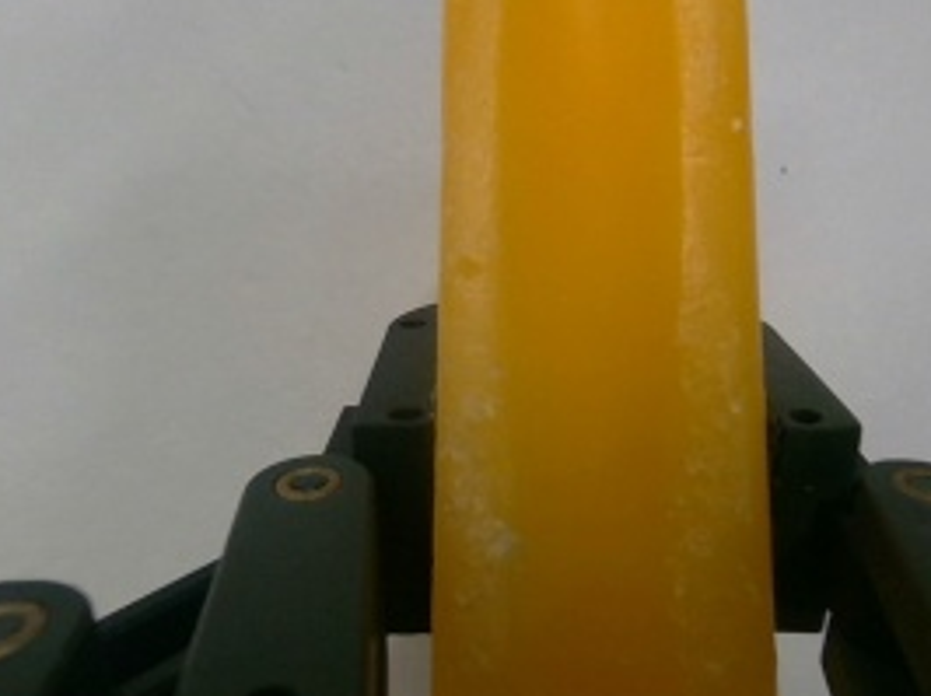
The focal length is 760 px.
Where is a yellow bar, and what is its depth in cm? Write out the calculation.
Pixel: (603, 659)
Edge pixels: (439, 384), (761, 384)
Apparent span = 761 − 439 = 322 px
Real span ≈ 3.2 cm
Distance from the camera = focal length × real span / apparent span = 760 × 3.2 / 322 = 7.6 cm
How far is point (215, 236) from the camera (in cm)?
14.2
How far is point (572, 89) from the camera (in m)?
0.078
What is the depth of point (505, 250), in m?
0.077
